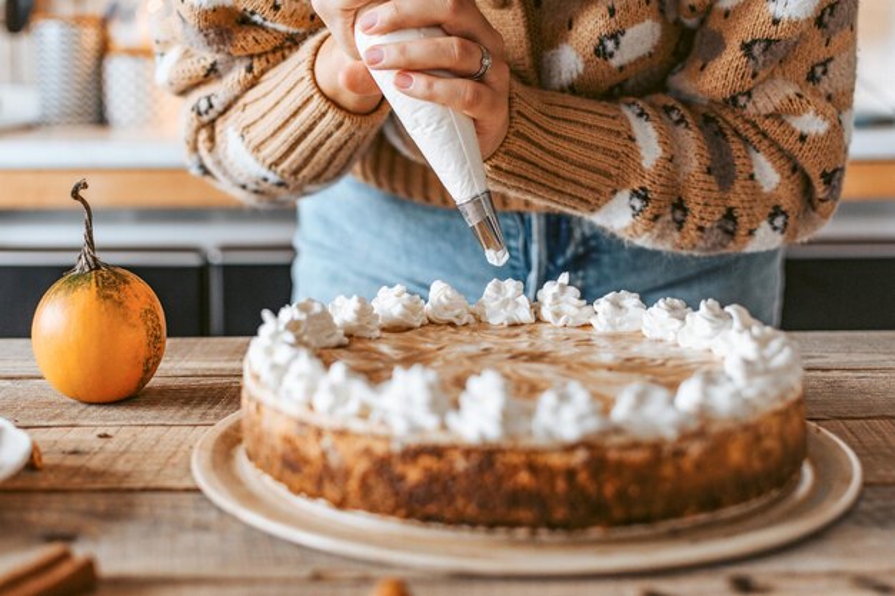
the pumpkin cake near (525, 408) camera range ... 689mm
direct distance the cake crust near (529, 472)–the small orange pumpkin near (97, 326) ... 278mm
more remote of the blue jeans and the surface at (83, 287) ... the blue jeans
